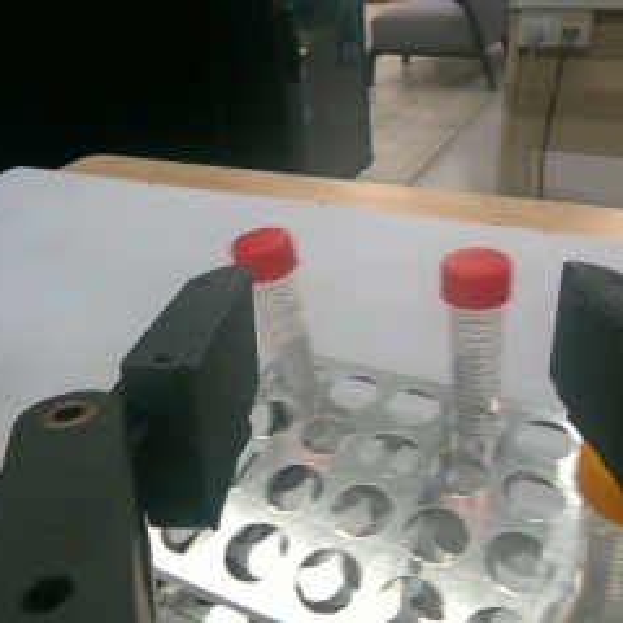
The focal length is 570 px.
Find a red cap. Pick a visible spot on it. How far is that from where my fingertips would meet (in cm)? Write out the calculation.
Where the fingertips would meet: pixel (410, 344), depth: about 11.2 cm
Red cap: pixel (473, 266), depth: about 16.5 cm
Forward = object depth - fingertip depth = 16.5 - 11.2 = 5.3 cm
Right of the fingertips: about 2.3 cm
Down from the fingertips: about -2.0 cm
Straight-line distance = sqrt(forward^2 + right^2 + down^2) = sqrt(5.3^2 + 2.3^2 + (-2.0)^2) = 6.1 cm
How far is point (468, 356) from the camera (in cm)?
17.7
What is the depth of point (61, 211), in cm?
54.8
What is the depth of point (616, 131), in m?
1.463
